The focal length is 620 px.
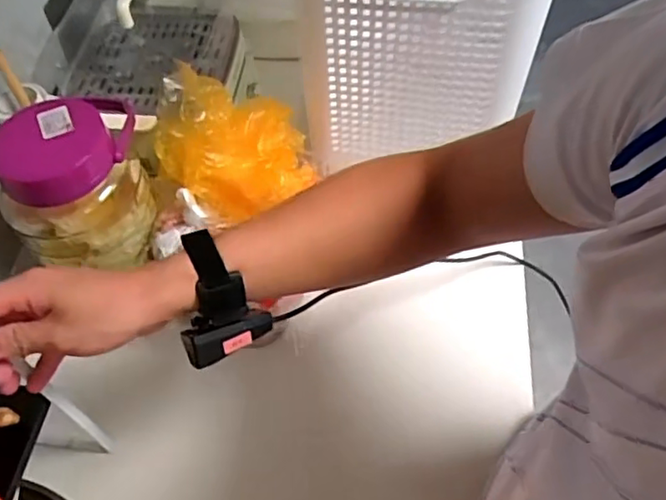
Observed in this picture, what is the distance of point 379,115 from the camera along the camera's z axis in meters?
0.721

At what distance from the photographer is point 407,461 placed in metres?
0.693

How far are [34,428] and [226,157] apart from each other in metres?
0.326

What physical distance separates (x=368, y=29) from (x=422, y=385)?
1.285 ft

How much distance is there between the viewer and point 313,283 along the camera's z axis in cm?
48.0

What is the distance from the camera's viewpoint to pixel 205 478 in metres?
0.668

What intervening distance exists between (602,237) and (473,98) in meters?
0.423

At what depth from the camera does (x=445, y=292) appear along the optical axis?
2.337ft

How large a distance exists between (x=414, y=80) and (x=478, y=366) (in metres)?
0.329

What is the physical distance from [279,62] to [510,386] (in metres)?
0.610

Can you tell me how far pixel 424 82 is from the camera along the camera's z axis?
26.44 inches

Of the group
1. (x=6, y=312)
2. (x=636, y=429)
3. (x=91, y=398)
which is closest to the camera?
(x=636, y=429)

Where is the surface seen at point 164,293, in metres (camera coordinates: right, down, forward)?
(-0.122, 0.031, 0.440)

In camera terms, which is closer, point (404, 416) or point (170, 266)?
point (170, 266)

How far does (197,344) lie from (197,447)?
0.789ft

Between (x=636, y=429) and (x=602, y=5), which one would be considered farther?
(x=602, y=5)

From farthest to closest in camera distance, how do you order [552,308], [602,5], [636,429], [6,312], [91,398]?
1. [602,5]
2. [552,308]
3. [91,398]
4. [6,312]
5. [636,429]

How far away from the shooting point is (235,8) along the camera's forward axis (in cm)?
90.1

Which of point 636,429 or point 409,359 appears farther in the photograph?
point 409,359

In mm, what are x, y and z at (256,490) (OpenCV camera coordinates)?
(-84, 264, 680)

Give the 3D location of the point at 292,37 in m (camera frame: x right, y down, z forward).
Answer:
(-0.061, -0.325, 0.935)

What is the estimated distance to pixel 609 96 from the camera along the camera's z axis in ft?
1.034

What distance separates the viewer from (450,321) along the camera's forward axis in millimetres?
714
